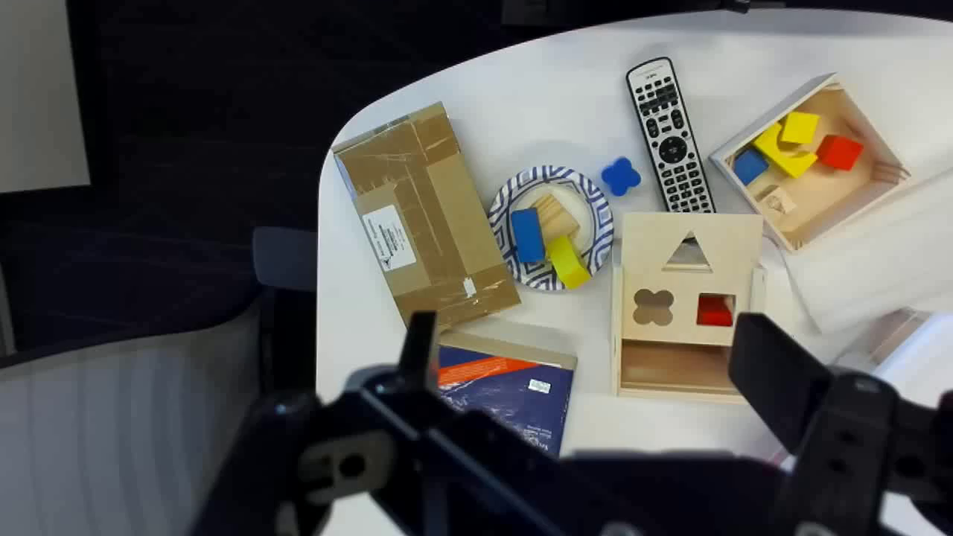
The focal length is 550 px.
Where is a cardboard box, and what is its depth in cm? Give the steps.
Location: (438, 223)
Opposite edges: (385, 124), (466, 322)
Size in pixels = sqrt((466 - 385)^2 + (322 - 124)^2) = 214 px
True size ≈ 25.2 cm
Distance = focal length * true size / size in pixels = 550 * 25.2 / 214 = 64.8 cm
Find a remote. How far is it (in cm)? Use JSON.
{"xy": [672, 149], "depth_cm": 60.0}
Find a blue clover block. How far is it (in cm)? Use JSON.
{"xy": [622, 176], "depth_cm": 60.7}
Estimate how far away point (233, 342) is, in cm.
88.1
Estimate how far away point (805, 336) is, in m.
0.649
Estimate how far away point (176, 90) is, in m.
1.678
